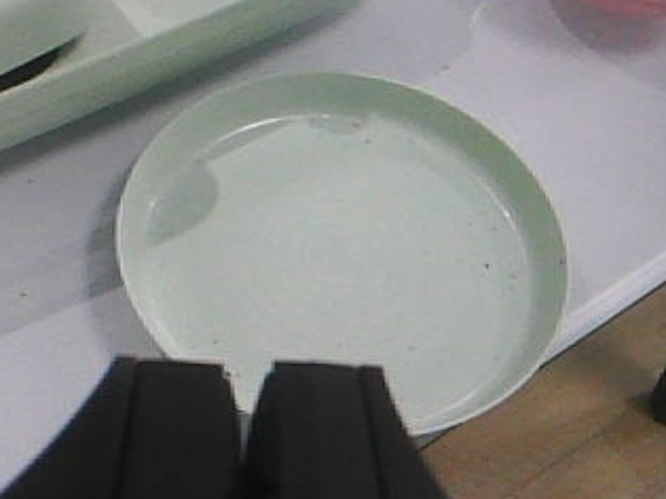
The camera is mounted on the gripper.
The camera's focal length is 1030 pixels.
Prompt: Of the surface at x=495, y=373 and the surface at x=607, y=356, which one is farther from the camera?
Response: surface at x=607, y=356

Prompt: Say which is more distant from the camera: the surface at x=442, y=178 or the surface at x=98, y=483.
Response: surface at x=442, y=178

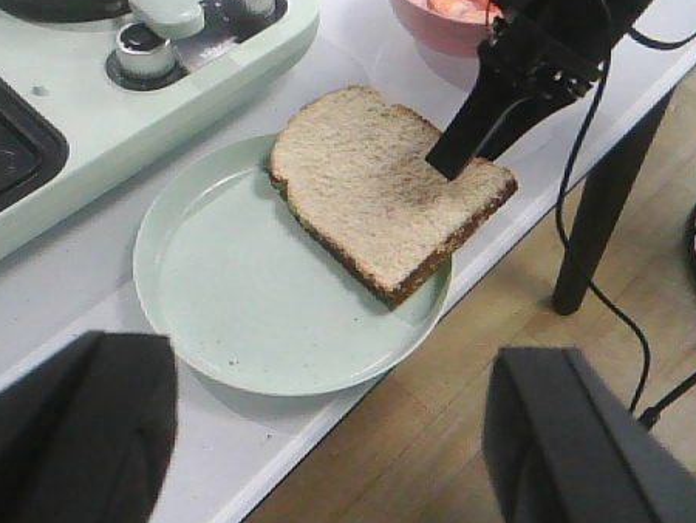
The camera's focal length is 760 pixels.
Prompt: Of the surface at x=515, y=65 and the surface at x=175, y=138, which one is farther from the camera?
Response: surface at x=175, y=138

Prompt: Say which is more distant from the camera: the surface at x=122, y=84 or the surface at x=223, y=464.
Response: surface at x=122, y=84

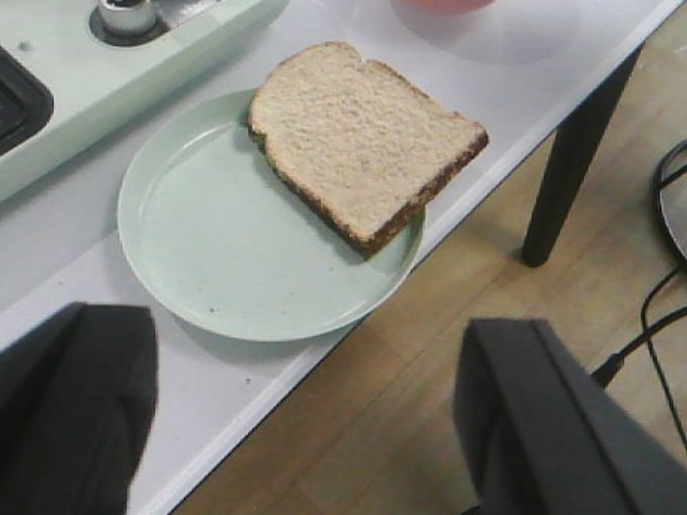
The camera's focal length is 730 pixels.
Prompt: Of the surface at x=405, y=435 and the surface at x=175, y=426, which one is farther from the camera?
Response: surface at x=405, y=435

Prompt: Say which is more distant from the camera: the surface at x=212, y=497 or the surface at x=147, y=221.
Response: surface at x=212, y=497

